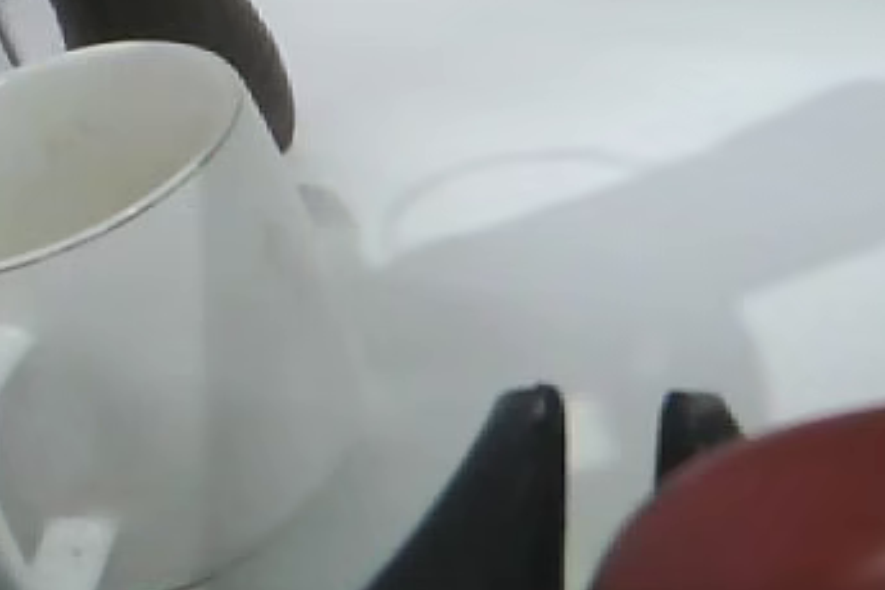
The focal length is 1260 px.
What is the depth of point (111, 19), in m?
0.331
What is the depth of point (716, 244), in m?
0.320
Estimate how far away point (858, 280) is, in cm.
30.1
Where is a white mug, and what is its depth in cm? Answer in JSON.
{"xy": [75, 250], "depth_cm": 21.4}
